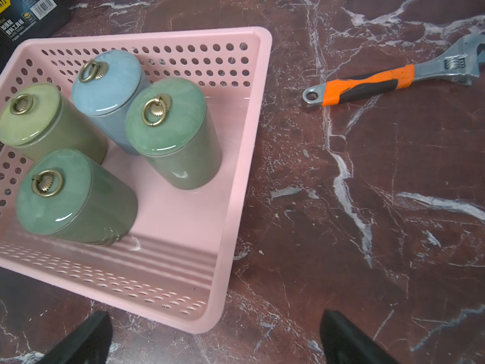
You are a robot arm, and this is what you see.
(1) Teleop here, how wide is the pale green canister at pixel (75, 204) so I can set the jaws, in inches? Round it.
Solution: 3 in.
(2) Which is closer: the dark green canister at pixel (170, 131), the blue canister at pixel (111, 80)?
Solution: The dark green canister.
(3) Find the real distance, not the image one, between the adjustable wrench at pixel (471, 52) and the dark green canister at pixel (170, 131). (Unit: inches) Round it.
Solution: 13 in.
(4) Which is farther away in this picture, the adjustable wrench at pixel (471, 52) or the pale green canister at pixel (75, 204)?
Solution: The adjustable wrench.
